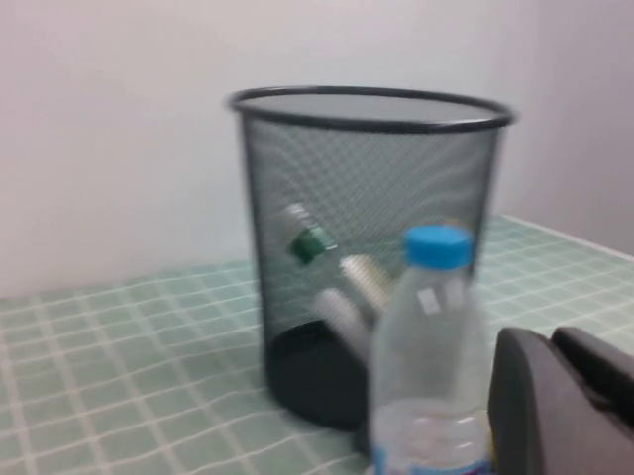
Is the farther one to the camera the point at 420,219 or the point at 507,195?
the point at 507,195

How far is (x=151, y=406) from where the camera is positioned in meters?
0.510

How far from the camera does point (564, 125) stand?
1.126m

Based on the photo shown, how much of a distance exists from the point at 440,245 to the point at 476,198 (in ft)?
0.599

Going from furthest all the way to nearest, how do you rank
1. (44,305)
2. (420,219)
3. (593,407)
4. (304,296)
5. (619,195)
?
(619,195) → (44,305) → (304,296) → (420,219) → (593,407)

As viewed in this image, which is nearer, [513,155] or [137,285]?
[137,285]

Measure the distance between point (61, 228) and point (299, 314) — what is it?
0.349 m

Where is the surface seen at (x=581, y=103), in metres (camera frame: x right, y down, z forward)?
(0.505, -0.268, 1.134)

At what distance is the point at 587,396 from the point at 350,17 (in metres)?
0.806

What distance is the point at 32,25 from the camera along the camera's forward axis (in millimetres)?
615

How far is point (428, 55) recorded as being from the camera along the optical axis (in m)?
0.914

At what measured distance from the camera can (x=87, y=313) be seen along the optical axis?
0.663 meters

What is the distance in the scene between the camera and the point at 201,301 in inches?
27.81

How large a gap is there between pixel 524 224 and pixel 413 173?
723mm

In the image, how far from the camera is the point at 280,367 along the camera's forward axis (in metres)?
0.515

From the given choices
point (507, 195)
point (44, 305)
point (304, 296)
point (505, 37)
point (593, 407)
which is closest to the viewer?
point (593, 407)

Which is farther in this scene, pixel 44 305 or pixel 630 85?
pixel 630 85

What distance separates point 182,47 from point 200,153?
0.420ft

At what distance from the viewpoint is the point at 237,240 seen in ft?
2.730

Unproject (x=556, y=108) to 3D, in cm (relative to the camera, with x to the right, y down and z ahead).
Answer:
(44.3, -25.1, 109.8)

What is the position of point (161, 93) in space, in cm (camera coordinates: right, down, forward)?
(-17.8, -17.9, 70.8)

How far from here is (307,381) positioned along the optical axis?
50.2 centimetres

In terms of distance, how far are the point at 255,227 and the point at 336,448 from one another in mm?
186
